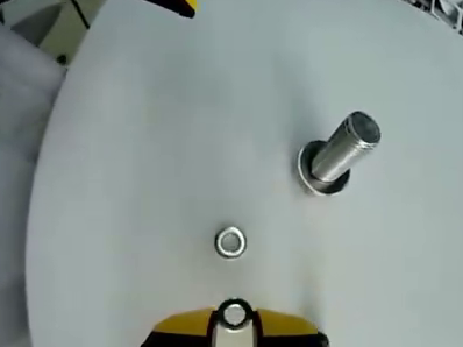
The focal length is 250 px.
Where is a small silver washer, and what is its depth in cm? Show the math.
Position in the image: (232, 239)
Endpoints: (230, 226), (230, 259)
Span in the image = 259 - 226 = 33 px
Actual span ≈ 2.0 cm
Distance = focal length * actual span / span in the image = 250 * 2.0 / 33 = 15.2 cm
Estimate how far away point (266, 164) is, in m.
0.160
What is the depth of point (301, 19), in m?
0.205
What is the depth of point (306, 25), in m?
0.202
